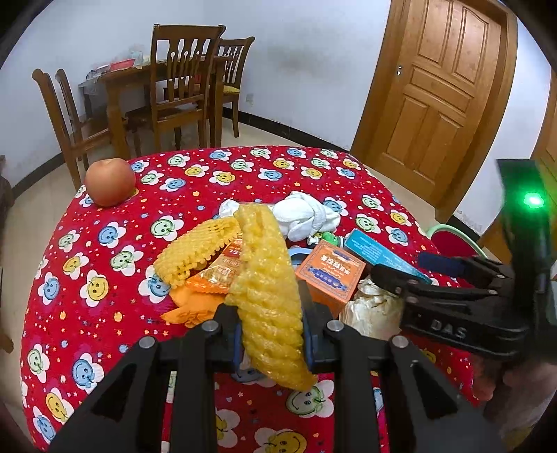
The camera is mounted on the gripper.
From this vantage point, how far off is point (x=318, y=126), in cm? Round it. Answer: 161 cm
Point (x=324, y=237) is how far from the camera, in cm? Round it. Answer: 22 cm
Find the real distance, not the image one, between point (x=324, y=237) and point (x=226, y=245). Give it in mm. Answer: 103 mm
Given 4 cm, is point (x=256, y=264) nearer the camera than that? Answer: No
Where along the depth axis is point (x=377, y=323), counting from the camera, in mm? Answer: 136 mm
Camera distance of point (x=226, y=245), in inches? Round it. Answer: 7 in
